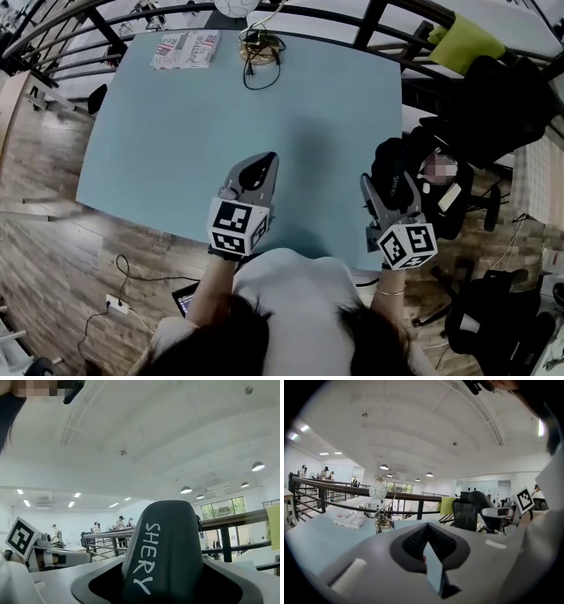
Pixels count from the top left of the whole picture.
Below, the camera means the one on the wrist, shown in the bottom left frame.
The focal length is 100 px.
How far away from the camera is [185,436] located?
2.935m

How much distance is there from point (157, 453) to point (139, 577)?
394.7 cm

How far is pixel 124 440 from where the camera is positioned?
117.10 inches

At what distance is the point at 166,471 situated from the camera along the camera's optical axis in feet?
15.117

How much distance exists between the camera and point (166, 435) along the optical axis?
2962mm

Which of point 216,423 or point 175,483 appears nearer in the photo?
point 216,423

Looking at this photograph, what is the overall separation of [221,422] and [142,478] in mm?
3472

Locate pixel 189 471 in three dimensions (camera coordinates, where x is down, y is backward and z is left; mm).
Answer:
(-1048, -4393, -2261)

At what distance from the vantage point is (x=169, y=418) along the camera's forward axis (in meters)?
2.447

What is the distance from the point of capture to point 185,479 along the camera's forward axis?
16.074 ft

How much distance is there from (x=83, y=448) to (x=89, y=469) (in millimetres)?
642

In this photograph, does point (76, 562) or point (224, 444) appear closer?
point (76, 562)

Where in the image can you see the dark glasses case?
(162, 564)

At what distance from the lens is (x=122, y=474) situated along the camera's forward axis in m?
3.800

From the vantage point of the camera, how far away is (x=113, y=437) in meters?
2.821

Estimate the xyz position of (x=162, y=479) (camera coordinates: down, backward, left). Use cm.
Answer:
(-66.9, -511.5, -109.0)

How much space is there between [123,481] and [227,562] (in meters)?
3.731

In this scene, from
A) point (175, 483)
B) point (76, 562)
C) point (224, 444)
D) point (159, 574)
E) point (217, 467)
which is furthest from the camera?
point (175, 483)
